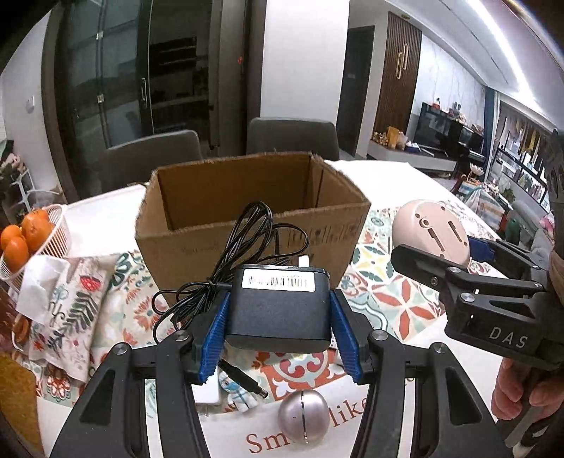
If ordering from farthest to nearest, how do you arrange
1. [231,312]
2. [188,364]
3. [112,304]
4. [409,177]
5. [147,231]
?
[409,177] > [112,304] > [147,231] > [231,312] > [188,364]

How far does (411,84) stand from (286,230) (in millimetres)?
3264

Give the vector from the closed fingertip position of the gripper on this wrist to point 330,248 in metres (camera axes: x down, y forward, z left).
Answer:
(-0.025, 0.101, -0.055)

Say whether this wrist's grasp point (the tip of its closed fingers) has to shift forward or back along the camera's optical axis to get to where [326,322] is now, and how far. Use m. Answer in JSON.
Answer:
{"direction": "back", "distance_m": 0.033}

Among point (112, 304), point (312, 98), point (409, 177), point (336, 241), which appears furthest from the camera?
point (312, 98)

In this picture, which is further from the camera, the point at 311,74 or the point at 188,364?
the point at 311,74

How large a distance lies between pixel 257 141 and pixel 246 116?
0.777m

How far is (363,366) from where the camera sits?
63mm

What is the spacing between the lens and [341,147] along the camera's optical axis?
321.2 centimetres

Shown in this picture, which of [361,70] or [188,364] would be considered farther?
[361,70]

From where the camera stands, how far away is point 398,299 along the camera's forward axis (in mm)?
295

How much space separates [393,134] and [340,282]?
265.4 cm

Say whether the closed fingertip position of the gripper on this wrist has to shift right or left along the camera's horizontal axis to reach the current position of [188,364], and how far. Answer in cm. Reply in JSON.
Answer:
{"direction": "left", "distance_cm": 3.2}

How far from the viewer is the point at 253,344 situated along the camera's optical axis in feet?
0.316

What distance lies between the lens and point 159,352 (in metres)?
0.062

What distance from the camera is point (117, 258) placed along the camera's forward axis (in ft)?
0.941

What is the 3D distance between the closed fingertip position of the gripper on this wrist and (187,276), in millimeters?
107

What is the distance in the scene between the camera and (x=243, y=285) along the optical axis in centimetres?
10.3

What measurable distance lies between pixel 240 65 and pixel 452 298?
65.21 inches

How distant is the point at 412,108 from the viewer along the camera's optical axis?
2.227 meters

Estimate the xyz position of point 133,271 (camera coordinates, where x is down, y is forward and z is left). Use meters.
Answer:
(0.053, 0.302, 0.245)

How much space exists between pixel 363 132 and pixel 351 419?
3133 millimetres

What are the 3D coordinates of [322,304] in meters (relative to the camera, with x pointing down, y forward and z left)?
(0.032, 0.101, -0.021)

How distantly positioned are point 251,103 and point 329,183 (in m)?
1.230

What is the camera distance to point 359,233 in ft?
0.764

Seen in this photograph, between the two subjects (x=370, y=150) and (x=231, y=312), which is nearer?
(x=231, y=312)

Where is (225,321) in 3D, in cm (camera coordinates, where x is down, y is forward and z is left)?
(4.0, 9.8, 2.6)
